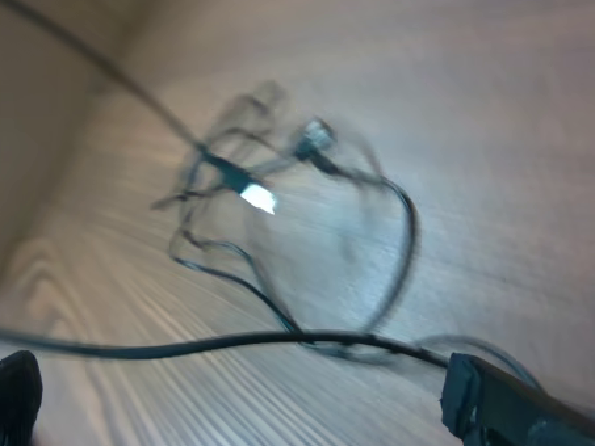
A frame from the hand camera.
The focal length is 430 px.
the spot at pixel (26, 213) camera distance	756mm
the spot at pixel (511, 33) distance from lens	271mm
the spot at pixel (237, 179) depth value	392mm
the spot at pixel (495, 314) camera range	218mm
